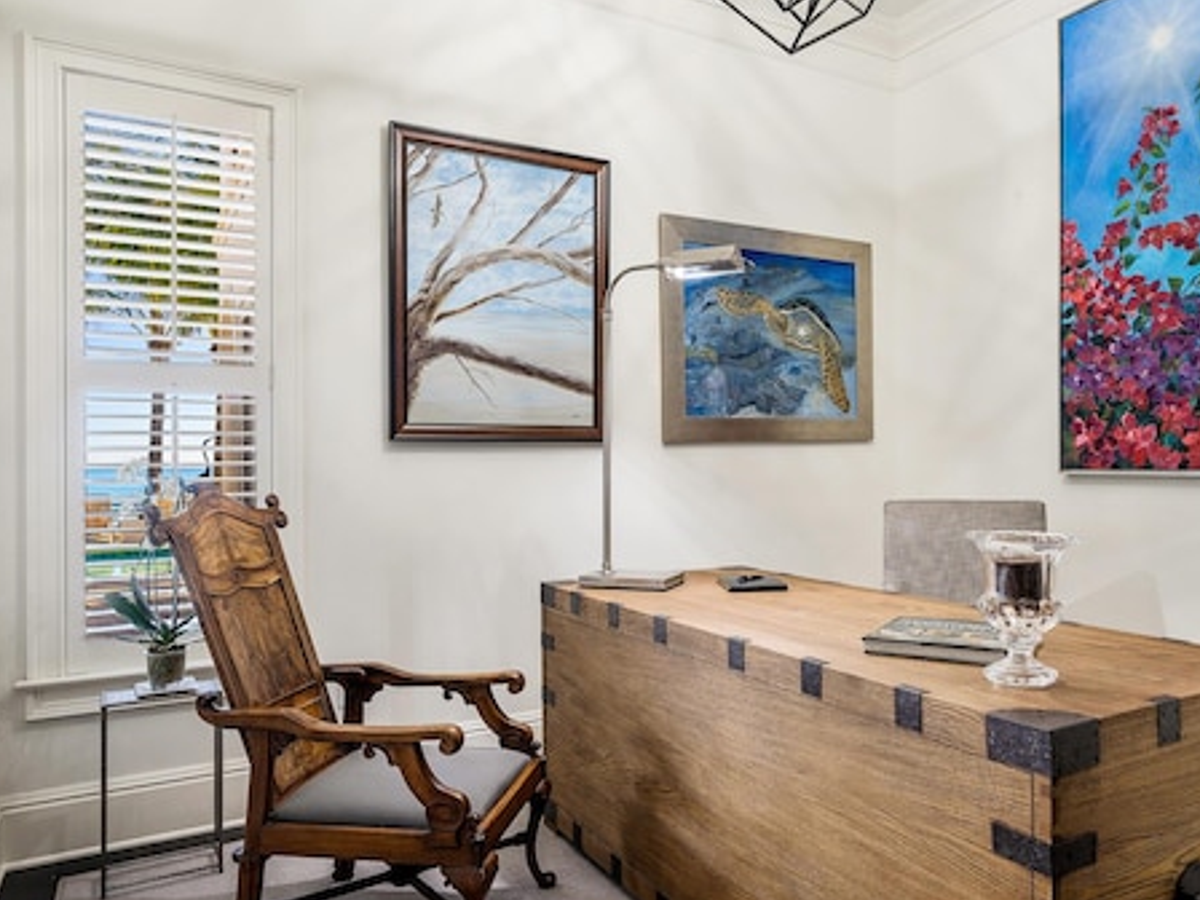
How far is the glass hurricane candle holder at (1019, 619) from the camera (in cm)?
151.7
